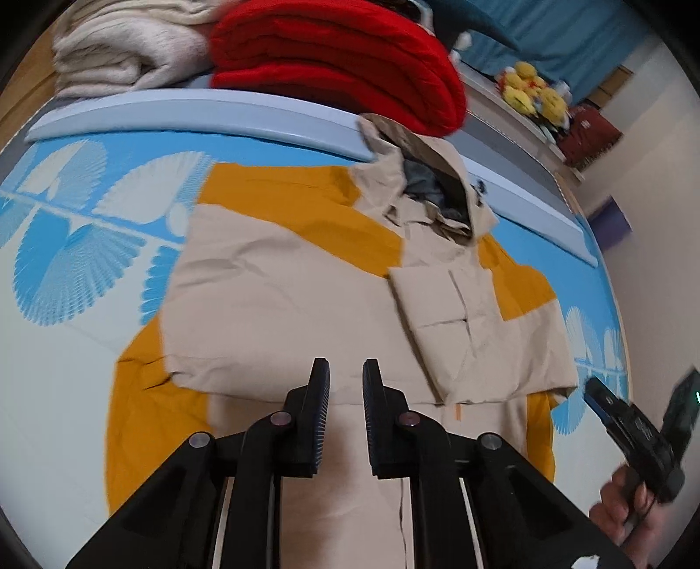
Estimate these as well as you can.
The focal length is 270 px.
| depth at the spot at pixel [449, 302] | 318 millimeters. |
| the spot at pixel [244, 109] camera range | 354 millimeters. |
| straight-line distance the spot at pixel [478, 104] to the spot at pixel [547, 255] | 691 millimeters. |
